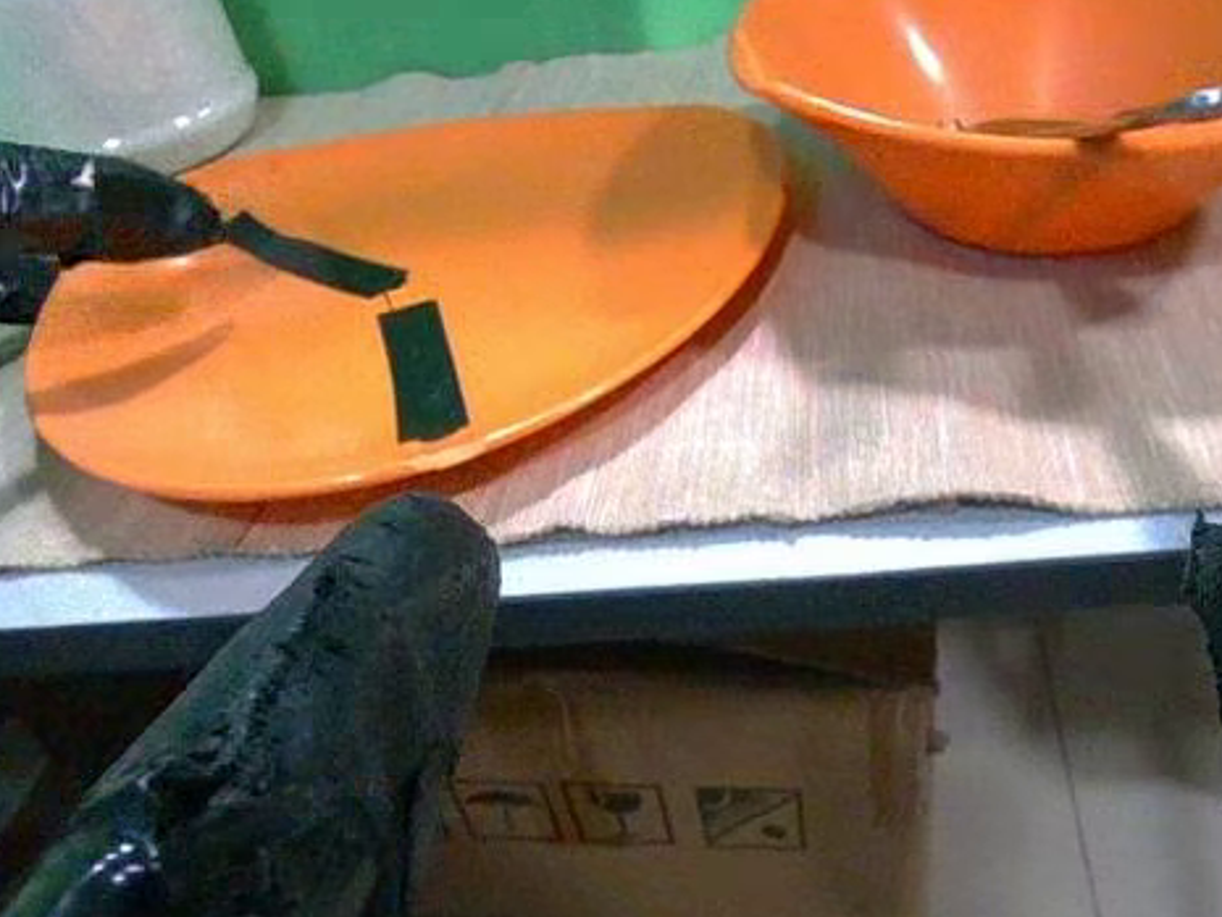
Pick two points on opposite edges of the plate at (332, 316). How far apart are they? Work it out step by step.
True size ≈ 21.7 cm
Edge pixels: (28, 368), (769, 242)
Size in pixels = √((769 - 28)² + (368 - 242)²) = 752 px
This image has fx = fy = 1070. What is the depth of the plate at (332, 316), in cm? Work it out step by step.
Distance = focal length × true size / size in pixels = 1070 × 21.7 / 752 = 30.9 cm
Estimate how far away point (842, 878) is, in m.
0.531
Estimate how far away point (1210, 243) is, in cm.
31.4
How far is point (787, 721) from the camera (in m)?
0.461
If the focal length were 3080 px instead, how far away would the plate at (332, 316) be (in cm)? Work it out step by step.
Distance = focal length × true size / size in pixels = 3080 × 21.7 / 752 = 88.9 cm
